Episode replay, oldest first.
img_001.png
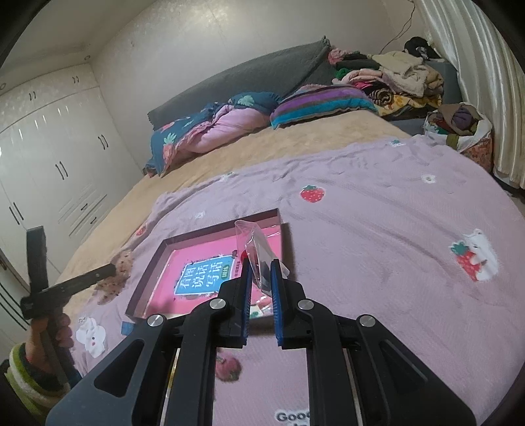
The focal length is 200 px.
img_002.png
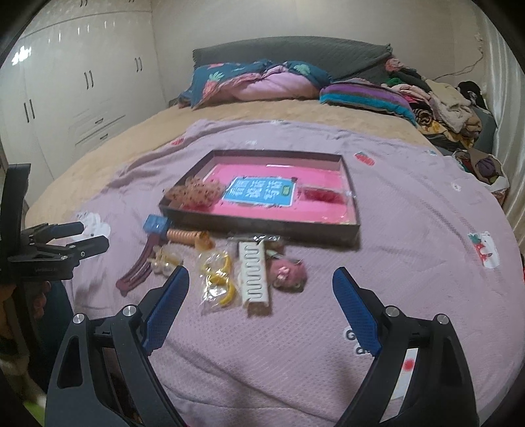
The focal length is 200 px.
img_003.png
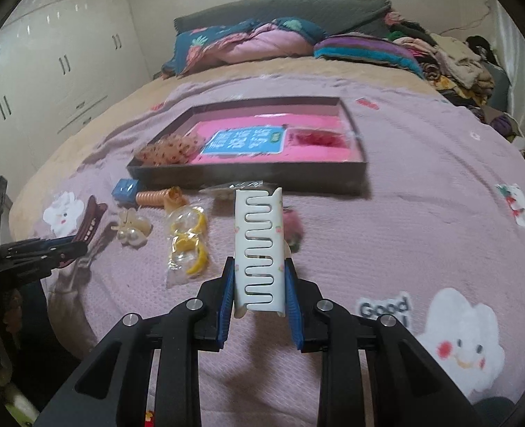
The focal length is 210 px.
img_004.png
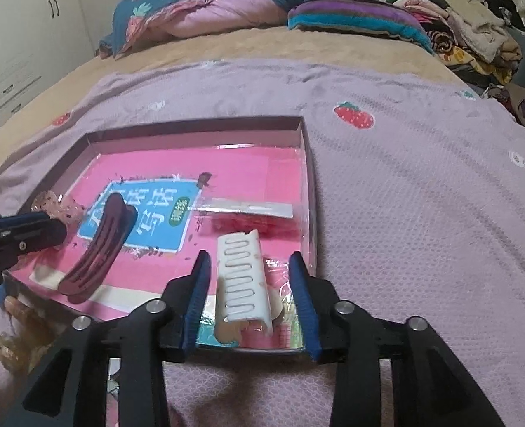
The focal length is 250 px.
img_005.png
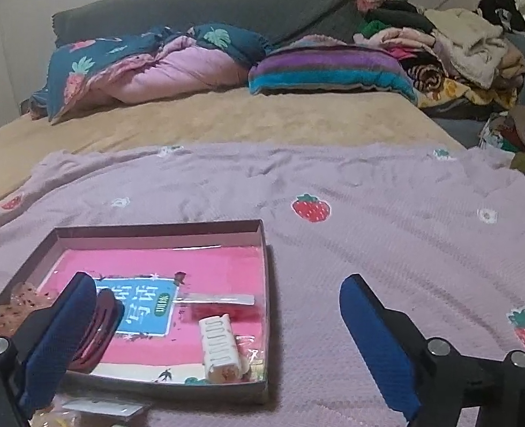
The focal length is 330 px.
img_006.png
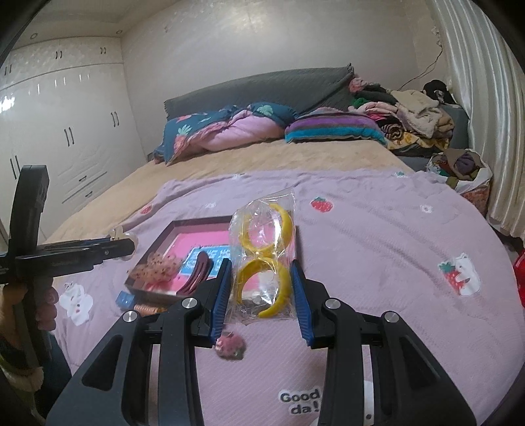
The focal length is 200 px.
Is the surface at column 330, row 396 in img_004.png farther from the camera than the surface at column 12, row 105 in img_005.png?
no
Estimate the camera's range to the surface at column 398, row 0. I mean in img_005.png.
154.7 cm
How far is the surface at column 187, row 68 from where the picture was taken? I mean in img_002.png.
199.9 cm
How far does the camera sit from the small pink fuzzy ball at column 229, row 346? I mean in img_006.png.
20.5 cm
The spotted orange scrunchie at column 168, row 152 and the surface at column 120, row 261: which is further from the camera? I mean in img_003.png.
the spotted orange scrunchie at column 168, row 152
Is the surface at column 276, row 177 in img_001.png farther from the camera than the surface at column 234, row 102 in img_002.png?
no
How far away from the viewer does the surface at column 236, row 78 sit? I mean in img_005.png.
127.8 cm
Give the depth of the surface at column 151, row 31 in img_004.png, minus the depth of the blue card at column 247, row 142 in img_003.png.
59.6 cm
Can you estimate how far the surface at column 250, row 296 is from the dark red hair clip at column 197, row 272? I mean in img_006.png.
25.7 cm
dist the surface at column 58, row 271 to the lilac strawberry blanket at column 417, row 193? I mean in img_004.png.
34.7 cm
